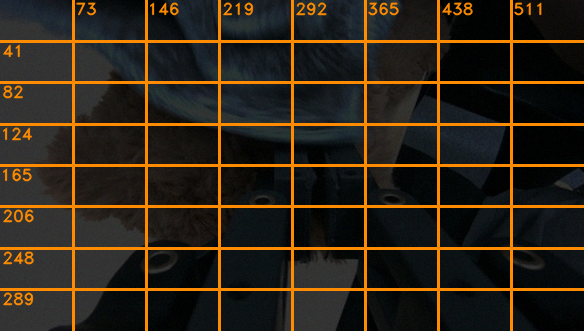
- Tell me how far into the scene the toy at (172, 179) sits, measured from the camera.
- approximately 4.5 inches
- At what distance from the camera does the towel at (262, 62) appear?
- approximately 4.6 inches
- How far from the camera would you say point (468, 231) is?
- approximately 11.6 inches
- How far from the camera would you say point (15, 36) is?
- approximately 11.2 inches
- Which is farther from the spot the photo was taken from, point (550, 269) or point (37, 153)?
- point (37, 153)
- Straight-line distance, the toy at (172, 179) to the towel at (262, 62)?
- approximately 2.2 inches
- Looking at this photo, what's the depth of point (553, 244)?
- approximately 9.3 inches
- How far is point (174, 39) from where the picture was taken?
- approximately 4.7 inches
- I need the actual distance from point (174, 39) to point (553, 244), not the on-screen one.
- approximately 11.9 inches
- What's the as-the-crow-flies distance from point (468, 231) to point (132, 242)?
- approximately 11.6 inches
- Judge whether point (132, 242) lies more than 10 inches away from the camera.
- no
